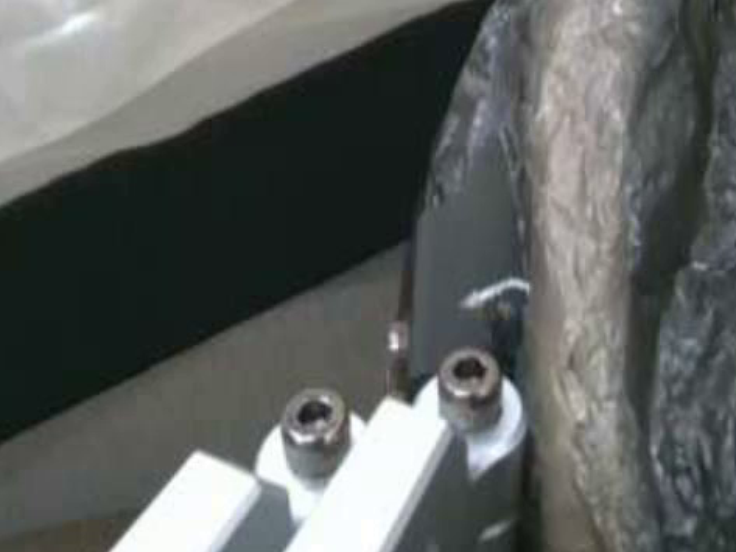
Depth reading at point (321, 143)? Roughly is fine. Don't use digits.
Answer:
Forty-two centimetres
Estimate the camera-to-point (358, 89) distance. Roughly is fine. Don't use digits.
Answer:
Forty centimetres
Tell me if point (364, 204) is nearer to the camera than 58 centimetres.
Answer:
Yep
